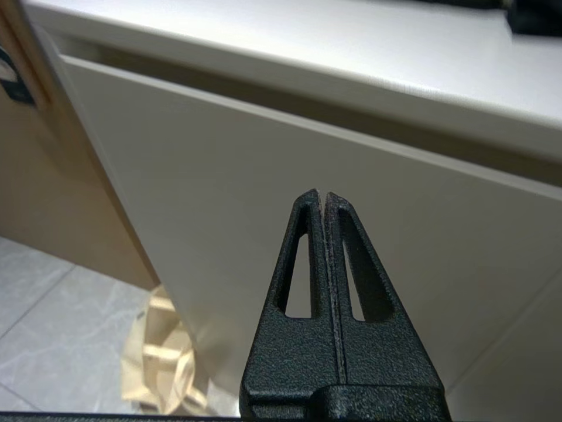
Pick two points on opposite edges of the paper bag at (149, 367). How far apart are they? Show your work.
Actual size ≈ 19.4 cm
Edge pixels: (120, 382), (193, 347)
Size in pixels = √((193 - 120)² + (382 - 347)²) = 81 px
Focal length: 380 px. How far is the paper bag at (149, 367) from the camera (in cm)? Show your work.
Depth = focal length · actual size / size in pixels = 380 · 19.4 / 81 = 91.0 cm
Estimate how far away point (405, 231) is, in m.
0.361
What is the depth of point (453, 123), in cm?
26.9
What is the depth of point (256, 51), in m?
0.302
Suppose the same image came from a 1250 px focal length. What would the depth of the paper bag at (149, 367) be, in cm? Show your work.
Depth = focal length · actual size / size in pixels = 1250 · 19.4 / 81 = 299.4 cm
